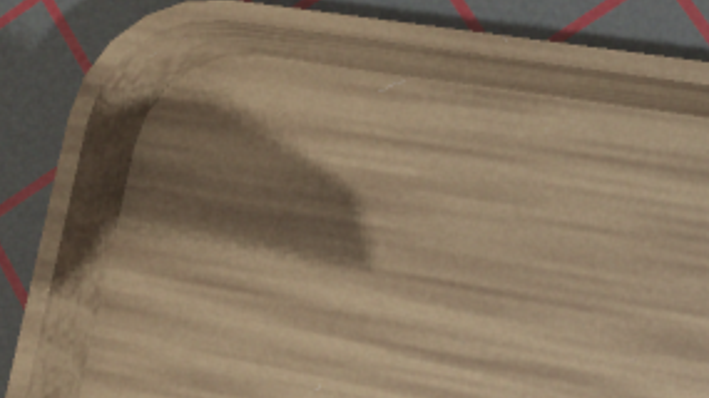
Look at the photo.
how far away is the tray at pixel x=483, y=314 from the camera in this shot
Roughly is fine.
0.23 m from the camera.
Is the surface at x=3, y=319 in front of the surface at x=682, y=339, as seen from the camera? Yes or no?
no
does the camera sit more than 0.4 m from the surface at x=399, y=222
Yes or no?
no
